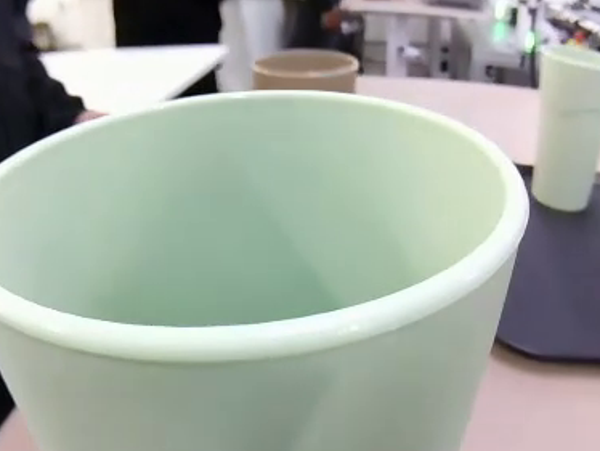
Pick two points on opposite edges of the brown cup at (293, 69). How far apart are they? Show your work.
Physical size ~ 8.0 cm
Opposite edges: (254, 68), (356, 72)
Size in the image = sqrt((356 - 254)**2 + (72 - 68)**2) = 102 px
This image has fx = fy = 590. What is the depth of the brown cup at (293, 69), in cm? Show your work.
Distance = focal length * physical size / size in the image = 590 * 8.0 / 102 = 46.3 cm
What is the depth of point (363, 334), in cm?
5.2
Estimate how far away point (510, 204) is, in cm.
6.8
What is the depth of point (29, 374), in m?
0.062
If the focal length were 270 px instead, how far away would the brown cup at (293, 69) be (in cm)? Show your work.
Distance = focal length * physical size / size in the image = 270 * 8.0 / 102 = 21.2 cm
